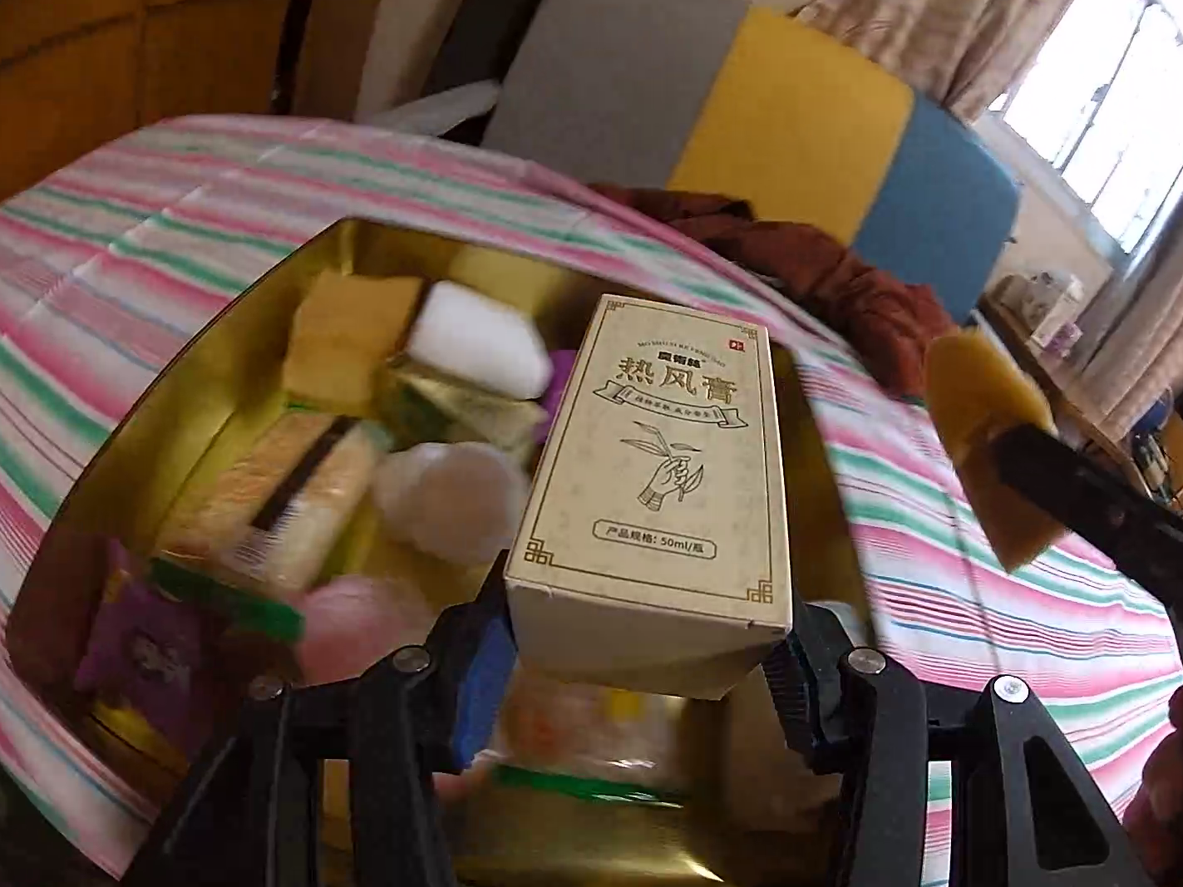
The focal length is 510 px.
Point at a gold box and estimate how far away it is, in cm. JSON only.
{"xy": [649, 559], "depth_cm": 8.8}
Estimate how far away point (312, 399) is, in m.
0.200
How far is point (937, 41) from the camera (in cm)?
74.8
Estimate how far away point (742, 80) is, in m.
0.782
